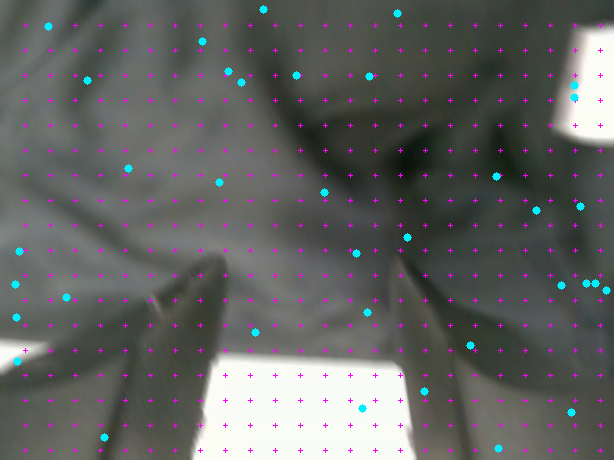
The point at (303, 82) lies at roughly 0.15 m from the camera.
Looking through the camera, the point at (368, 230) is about 0.18 m away.
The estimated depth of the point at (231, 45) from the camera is 0.15 m.
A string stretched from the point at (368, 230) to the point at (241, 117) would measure 0.06 m.
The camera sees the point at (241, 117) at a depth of 0.16 m.
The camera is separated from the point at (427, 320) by 0.10 m.
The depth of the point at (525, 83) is 0.14 m.
